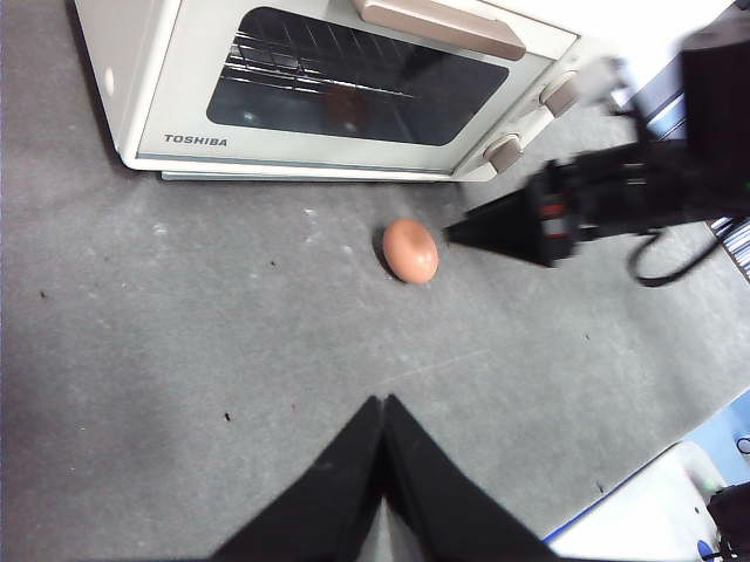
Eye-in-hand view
Is the egg @ 410,248 or the brown handle @ 423,18 nearer my end effector? Answer in a sentence.
Answer:
Between the egg @ 410,248 and the brown handle @ 423,18, the closer to the fingers is the brown handle.
